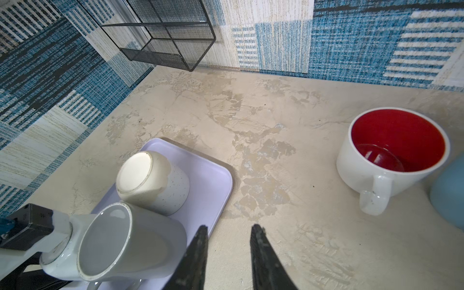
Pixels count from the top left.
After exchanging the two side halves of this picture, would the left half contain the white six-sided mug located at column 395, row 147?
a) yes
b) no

a) yes

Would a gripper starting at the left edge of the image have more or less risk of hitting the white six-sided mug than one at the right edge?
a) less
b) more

a) less

